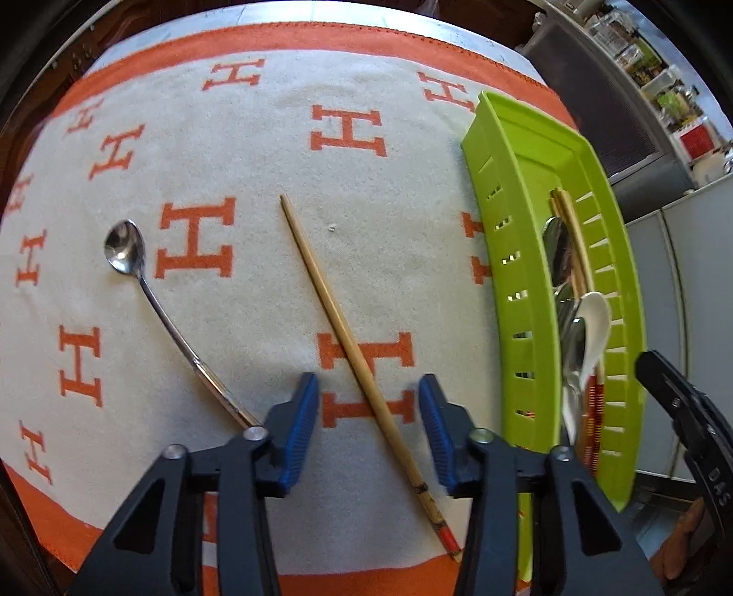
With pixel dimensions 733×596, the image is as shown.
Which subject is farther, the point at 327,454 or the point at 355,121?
the point at 355,121

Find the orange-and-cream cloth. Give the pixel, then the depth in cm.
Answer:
[256,151], 13.7 cm

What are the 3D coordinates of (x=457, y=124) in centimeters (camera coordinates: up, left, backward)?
(14.0, -7.0, -17.0)

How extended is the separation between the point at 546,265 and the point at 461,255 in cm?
5.3

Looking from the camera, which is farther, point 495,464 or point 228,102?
point 228,102

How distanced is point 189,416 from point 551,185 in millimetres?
295

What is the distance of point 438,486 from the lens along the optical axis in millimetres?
129

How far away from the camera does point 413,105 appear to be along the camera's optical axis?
16.5 cm

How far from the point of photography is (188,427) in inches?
4.35

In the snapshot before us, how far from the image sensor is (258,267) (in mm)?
129

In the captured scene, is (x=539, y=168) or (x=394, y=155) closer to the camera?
(x=394, y=155)

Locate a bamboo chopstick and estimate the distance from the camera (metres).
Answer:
(352, 353), 0.128 metres

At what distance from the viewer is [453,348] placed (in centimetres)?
14.2

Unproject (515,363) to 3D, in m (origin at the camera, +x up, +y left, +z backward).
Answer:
(-0.028, -0.080, -0.133)

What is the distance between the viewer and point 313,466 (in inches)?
4.72

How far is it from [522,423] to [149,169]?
26.4 cm

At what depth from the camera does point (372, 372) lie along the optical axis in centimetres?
13.2

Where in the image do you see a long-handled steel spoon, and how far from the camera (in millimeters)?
(151, 298), 115 millimeters

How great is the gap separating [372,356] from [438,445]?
5.8cm

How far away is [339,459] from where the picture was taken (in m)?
0.123
